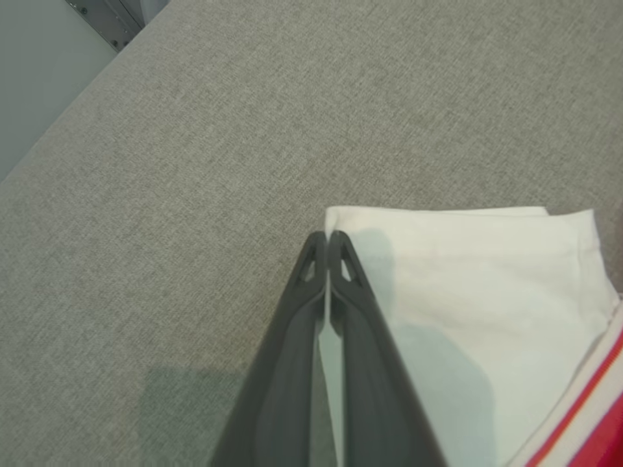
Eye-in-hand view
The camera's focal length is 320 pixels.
How far off is point x=154, y=257 from whoever took this picture (inches)? Return JSON.

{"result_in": 6.2}

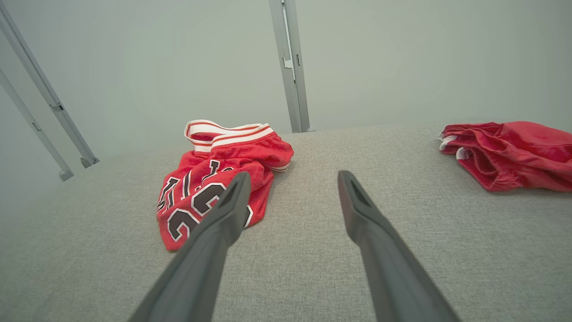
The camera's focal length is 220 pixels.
How far off is point x=447, y=184 from whoever took this picture (inches)? Return JSON.

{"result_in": 10.9}

